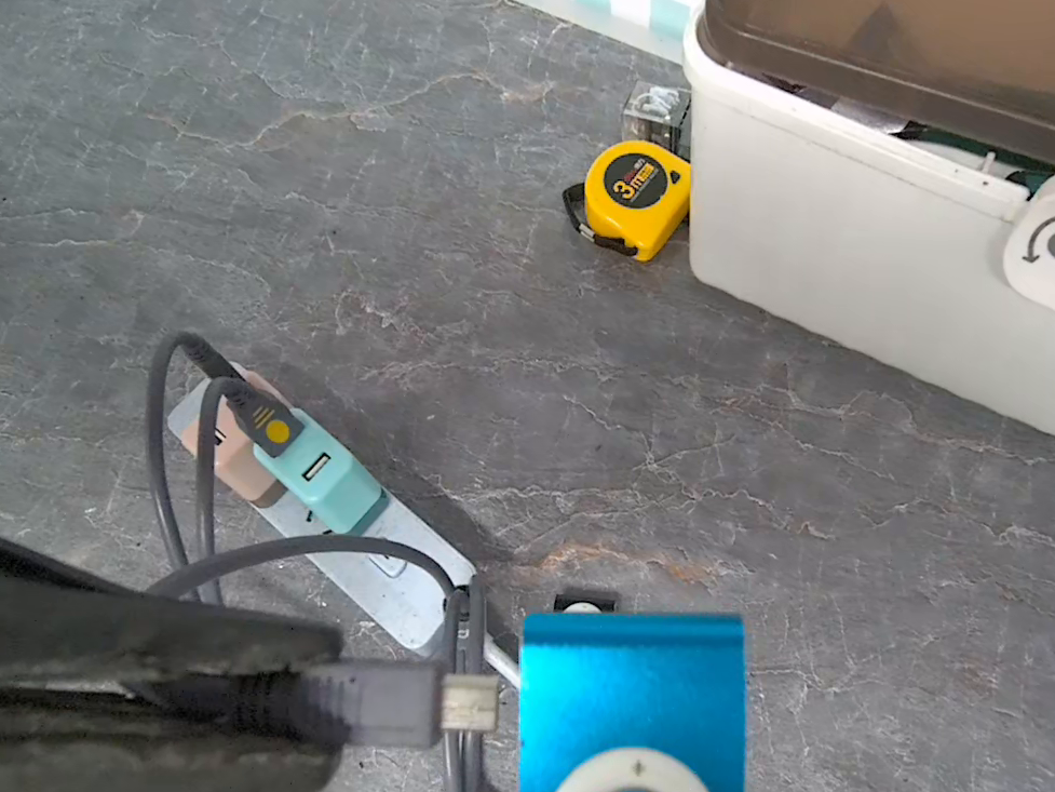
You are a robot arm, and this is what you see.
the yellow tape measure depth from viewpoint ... 16 inches
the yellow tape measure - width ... 2 inches
